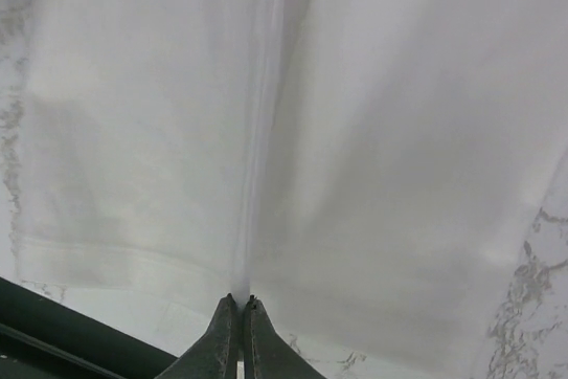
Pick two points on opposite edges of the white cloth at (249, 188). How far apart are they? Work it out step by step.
True size ≈ 24.1 cm
Edge pixels: (21, 188), (546, 188)
Size in pixels = 546 − 21 = 525 px
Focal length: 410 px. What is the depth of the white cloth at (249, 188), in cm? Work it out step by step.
Distance = focal length × true size / size in pixels = 410 × 24.1 / 525 = 18.8 cm
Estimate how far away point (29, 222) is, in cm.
19.6
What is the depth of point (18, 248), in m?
0.20
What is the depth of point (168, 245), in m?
0.20
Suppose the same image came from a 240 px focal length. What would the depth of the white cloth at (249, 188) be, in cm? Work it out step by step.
Distance = focal length × true size / size in pixels = 240 × 24.1 / 525 = 11.0 cm
